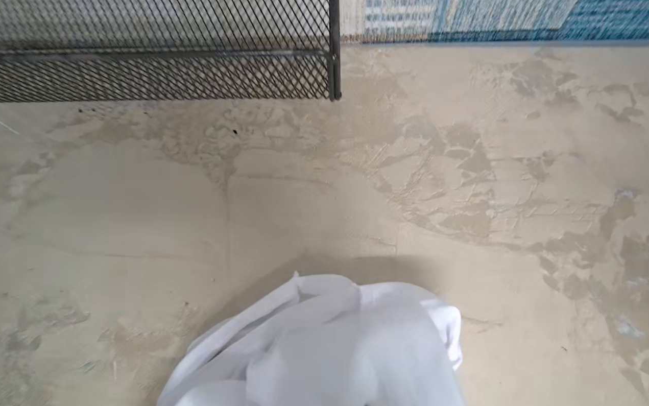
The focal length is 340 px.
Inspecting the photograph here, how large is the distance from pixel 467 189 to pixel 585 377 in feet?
0.511

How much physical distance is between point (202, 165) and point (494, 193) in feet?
0.810

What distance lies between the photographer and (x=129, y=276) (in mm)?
277

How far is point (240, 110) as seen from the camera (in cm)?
32.0

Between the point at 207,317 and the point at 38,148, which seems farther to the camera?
the point at 38,148

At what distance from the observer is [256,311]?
237 mm

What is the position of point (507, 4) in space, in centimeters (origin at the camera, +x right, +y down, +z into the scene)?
(17.2, -17.1, 32.0)

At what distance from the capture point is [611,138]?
286mm

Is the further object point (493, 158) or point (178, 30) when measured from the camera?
point (178, 30)

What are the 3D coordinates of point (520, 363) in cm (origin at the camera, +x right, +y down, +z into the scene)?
(14.4, 11.0, 23.2)

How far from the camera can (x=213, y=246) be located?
0.918 ft

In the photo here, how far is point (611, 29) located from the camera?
0.338 meters

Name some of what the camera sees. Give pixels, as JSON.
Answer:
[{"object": "cloth", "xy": [304, 359]}]

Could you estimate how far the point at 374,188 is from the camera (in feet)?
0.940

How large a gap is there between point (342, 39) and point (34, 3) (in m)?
0.258

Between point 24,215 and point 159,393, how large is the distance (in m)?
0.180

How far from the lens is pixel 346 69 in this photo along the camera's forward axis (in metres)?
0.328

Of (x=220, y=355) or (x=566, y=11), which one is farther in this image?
(x=566, y=11)
